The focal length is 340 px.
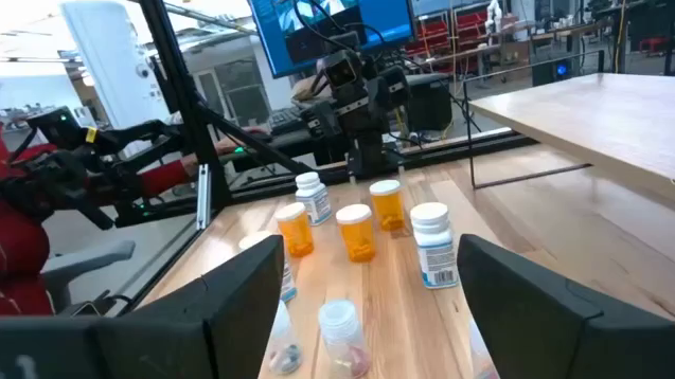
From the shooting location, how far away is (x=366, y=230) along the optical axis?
1.437ft

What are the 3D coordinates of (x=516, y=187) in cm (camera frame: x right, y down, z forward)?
(28.4, -0.2, 54.6)

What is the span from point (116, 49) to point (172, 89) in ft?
7.91

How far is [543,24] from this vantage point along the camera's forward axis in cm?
311.2

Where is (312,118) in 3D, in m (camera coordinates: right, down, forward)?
(-0.043, -0.122, 0.595)

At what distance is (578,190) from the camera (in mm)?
491

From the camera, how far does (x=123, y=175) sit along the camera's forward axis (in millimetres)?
821

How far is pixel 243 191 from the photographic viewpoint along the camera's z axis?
847 mm

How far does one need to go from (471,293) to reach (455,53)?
11.313ft

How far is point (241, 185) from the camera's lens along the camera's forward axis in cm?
89.1

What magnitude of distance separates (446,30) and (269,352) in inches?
133.68

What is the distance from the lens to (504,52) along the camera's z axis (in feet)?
10.51

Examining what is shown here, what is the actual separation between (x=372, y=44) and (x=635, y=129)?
88.3cm

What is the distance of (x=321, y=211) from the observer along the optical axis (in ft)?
1.96

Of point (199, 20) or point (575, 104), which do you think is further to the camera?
point (199, 20)

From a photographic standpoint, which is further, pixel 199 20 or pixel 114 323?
pixel 199 20

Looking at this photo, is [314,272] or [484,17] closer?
[314,272]
